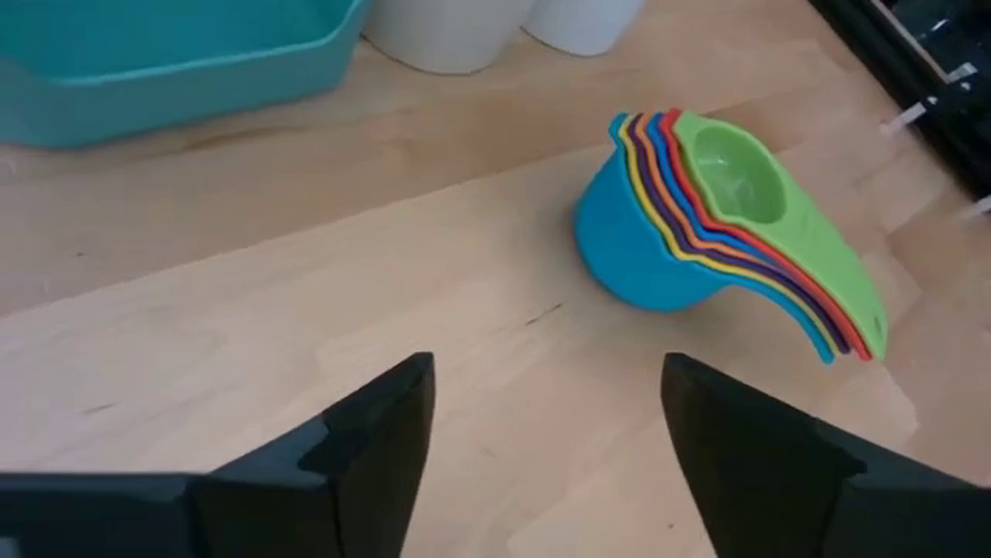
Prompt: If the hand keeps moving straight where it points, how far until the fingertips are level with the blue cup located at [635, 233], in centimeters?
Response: 10.9 cm.

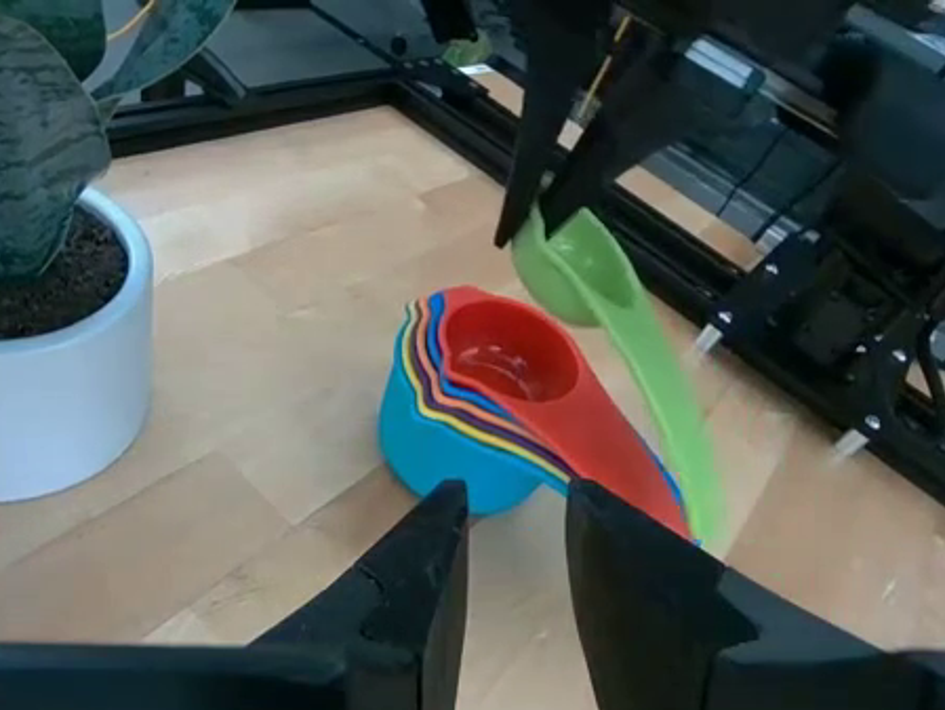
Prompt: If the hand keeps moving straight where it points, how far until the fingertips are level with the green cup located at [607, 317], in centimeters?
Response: 11.8 cm.

